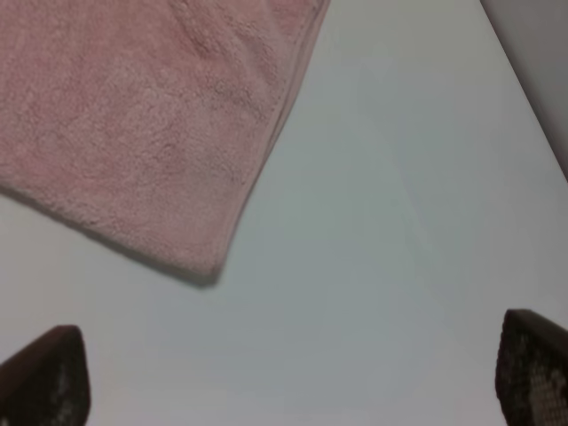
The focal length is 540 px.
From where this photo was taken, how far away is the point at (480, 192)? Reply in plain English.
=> From the viewpoint of this photo, the point at (480, 192) is 46.6 centimetres away.
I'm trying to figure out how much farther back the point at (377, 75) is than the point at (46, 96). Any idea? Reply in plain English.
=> Depth-wise, the point at (377, 75) exceeds the point at (46, 96) by 12.8 centimetres.
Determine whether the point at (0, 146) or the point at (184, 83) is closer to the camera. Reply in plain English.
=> Comparing how far the point at (0, 146) and the point at (184, 83) are from the camera, the nearer is the point at (0, 146).
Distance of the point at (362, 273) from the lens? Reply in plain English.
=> The point at (362, 273) sits 39.9 centimetres from the camera.
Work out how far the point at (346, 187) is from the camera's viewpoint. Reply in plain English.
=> The point at (346, 187) is at a depth of 39.8 centimetres.
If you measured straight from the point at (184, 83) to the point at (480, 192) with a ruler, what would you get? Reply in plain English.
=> The point at (184, 83) and the point at (480, 192) sit about 27.2 centimetres from each other.
